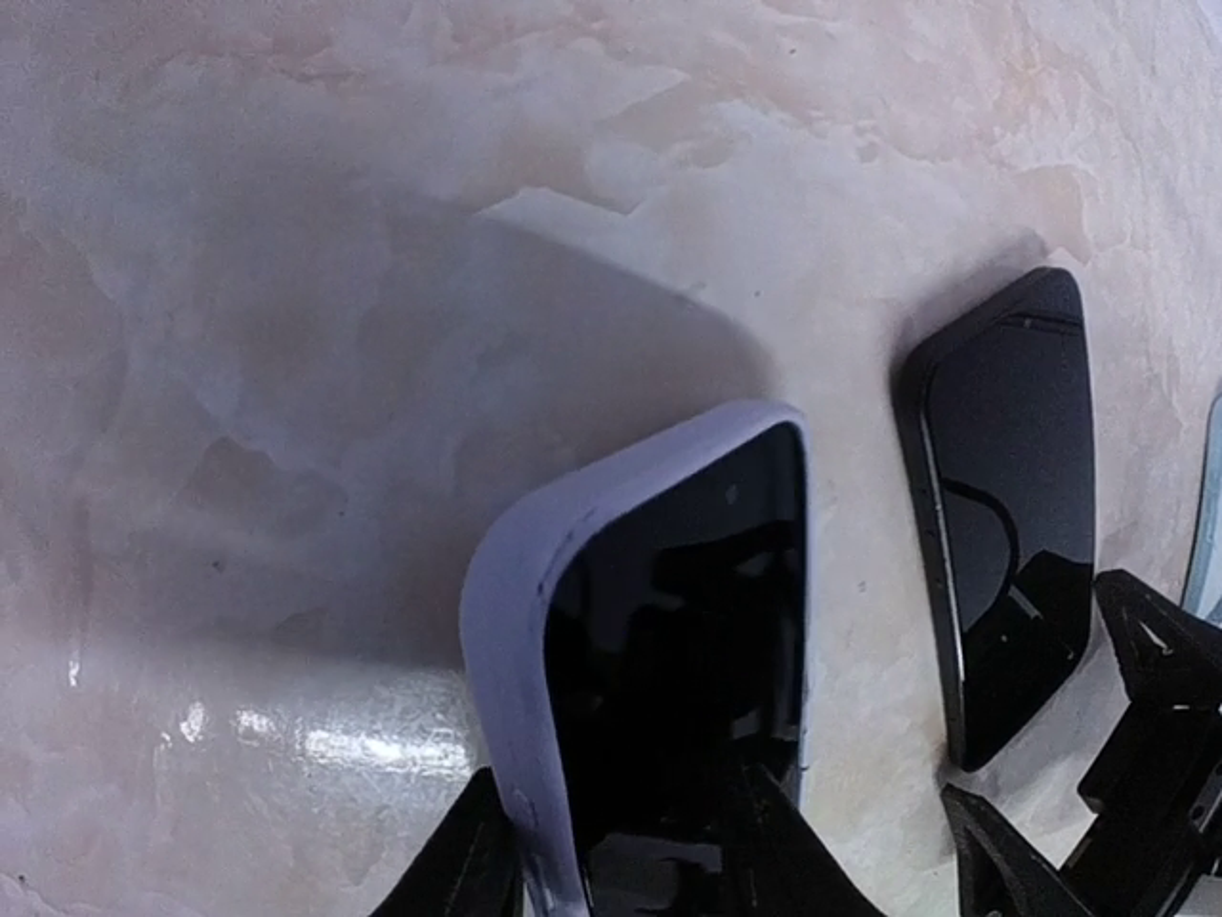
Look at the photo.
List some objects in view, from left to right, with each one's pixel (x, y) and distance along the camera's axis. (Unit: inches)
- black smartphone: [674, 639], 3.8 in
- black smartphone: [995, 426], 5.5 in

